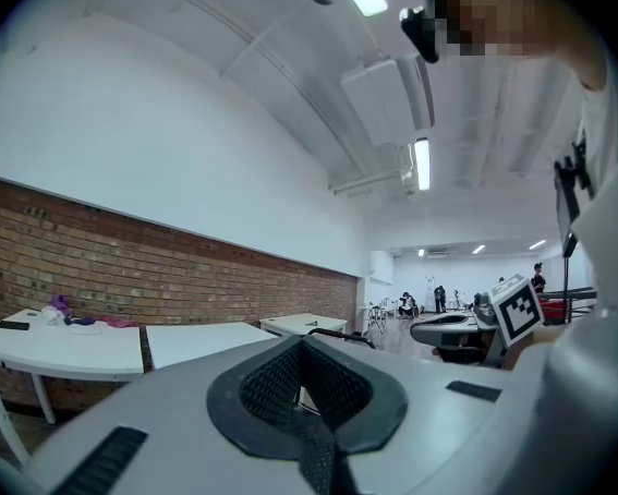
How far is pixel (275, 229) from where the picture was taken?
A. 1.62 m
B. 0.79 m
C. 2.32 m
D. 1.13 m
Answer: A.
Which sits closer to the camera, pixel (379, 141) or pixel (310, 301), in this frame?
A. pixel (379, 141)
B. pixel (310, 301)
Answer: A.
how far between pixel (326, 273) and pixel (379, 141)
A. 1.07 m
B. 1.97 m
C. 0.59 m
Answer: B.
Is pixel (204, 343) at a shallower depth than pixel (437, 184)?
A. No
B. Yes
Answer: B.
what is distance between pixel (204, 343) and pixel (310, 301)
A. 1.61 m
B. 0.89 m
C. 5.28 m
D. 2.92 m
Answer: A.
